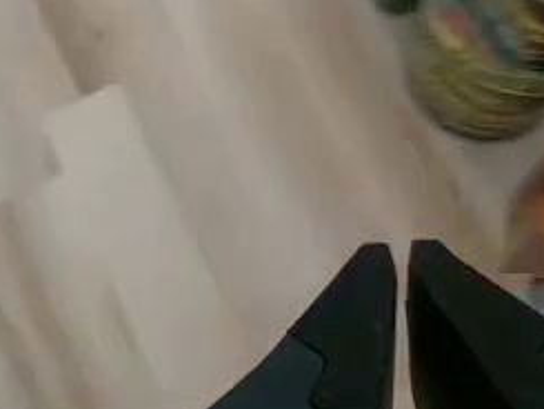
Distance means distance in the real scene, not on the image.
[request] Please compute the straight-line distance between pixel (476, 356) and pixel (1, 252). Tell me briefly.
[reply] approx 33.5 cm
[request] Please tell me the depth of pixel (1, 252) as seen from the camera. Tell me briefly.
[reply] I'd estimate 36.8 cm.
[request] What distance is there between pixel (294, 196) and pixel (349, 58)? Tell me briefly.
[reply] I get 7.8 cm.
